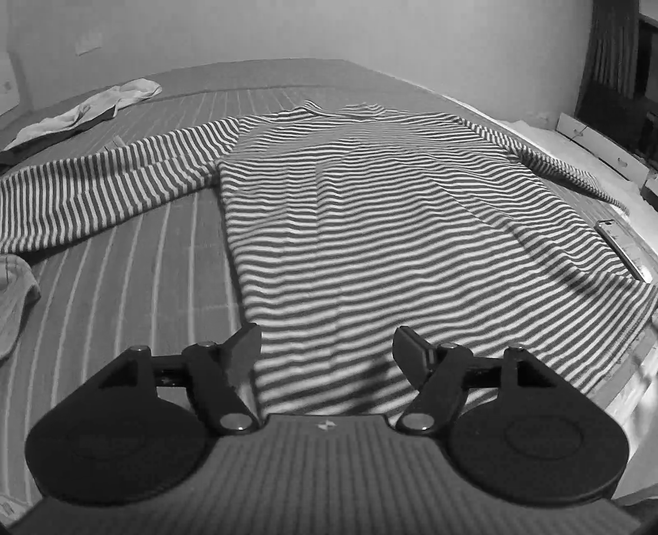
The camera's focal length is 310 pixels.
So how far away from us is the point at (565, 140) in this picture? About 80.4 inches
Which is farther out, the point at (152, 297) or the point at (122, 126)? The point at (122, 126)
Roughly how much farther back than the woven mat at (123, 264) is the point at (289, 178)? About 3.4 inches
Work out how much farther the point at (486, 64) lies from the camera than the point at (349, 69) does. About 23.0 inches
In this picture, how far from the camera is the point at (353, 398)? About 6.1 inches
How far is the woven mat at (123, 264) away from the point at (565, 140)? About 125.8 inches
